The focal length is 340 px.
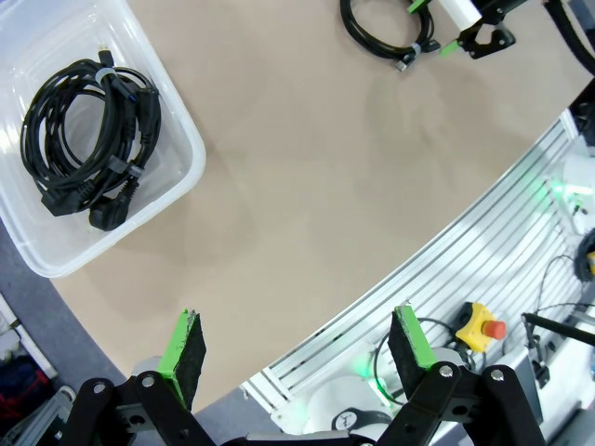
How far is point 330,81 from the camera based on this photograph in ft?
1.33

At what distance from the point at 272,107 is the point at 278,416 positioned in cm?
53.6

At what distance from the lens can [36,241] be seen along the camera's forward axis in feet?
0.89

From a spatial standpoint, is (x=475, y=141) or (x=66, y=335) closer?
(x=475, y=141)

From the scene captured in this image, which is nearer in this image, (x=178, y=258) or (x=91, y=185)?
(x=91, y=185)

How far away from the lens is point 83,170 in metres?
0.28

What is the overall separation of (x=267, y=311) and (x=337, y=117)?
0.857 ft

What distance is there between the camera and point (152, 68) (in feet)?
0.87

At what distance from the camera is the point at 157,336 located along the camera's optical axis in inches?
15.31

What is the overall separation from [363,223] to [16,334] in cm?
155.8

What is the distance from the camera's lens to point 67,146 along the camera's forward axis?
315 millimetres

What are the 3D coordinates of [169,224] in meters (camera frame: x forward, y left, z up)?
(0.383, 0.150, 0.006)

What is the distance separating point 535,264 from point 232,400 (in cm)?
119.0

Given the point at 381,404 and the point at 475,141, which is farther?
the point at 381,404

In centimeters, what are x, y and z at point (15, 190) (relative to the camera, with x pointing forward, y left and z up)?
(26.6, 29.6, 4.0)

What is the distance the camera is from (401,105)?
0.43m

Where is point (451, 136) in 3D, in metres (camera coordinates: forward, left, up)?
(0.444, -0.227, 0.136)

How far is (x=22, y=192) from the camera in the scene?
28.2 cm

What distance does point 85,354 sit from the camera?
46.75 inches

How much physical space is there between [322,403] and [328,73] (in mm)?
533

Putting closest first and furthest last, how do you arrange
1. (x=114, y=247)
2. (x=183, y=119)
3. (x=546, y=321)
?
(x=183, y=119)
(x=114, y=247)
(x=546, y=321)

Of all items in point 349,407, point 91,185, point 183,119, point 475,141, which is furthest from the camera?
point 349,407

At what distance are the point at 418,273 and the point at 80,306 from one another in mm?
573
